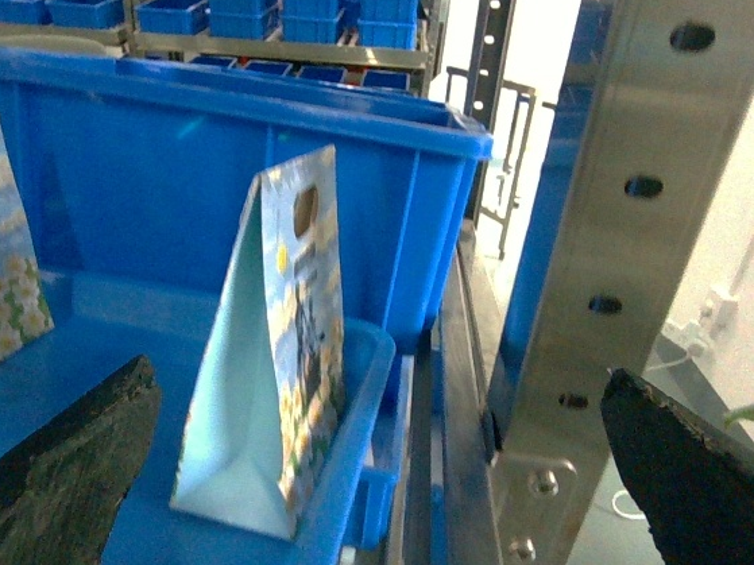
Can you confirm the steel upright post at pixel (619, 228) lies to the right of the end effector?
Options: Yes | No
Yes
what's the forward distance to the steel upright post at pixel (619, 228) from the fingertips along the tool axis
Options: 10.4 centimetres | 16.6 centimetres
10.4 centimetres
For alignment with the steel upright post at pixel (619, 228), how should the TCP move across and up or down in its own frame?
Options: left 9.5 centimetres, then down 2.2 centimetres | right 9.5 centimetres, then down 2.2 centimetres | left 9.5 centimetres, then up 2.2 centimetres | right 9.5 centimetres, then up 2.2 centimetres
right 9.5 centimetres, then down 2.2 centimetres
